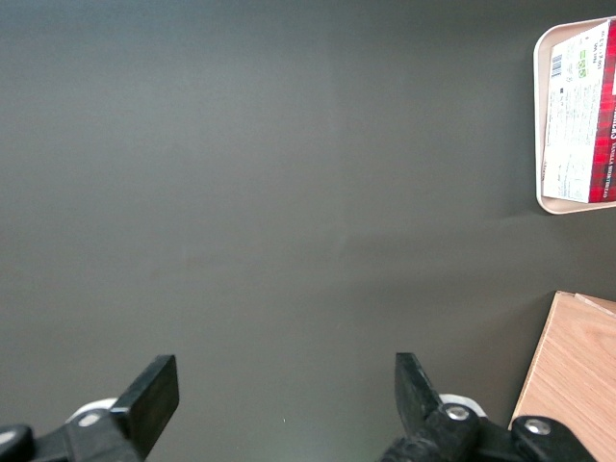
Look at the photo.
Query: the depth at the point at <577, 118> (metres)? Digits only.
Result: 0.450
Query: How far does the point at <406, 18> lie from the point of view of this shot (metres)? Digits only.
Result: 0.504
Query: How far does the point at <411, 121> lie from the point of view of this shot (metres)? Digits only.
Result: 0.532
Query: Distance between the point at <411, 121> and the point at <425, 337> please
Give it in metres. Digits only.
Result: 0.339
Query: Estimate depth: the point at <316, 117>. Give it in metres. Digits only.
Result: 0.533
